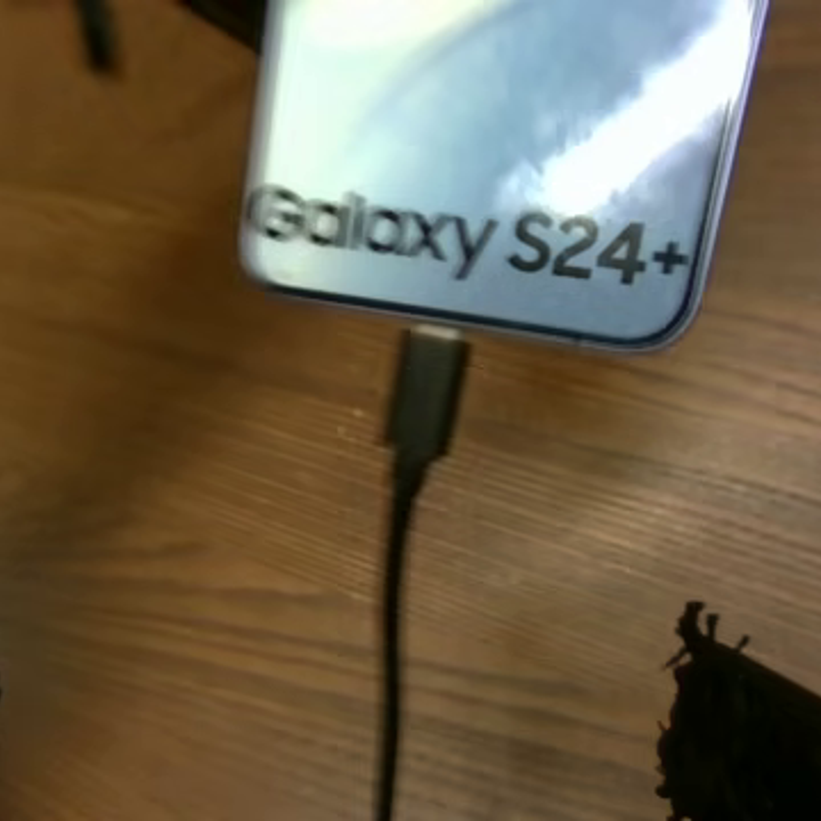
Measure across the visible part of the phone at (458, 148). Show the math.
Physical size ≈ 7.3 cm
Opposite edges: (256, 124), (727, 180)
Apparent size = √((727 − 256)² + (180 − 124)²) = 474 px
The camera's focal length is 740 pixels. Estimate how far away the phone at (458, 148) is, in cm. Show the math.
Depth = focal length × physical size / apparent size = 740 × 7.3 / 474 = 11.4 cm
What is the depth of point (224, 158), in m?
0.39
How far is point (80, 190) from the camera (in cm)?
43.1
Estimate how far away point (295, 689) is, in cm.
32.5
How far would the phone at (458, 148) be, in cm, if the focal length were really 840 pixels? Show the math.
Depth = focal length × physical size / apparent size = 840 × 7.3 / 474 = 12.9 cm
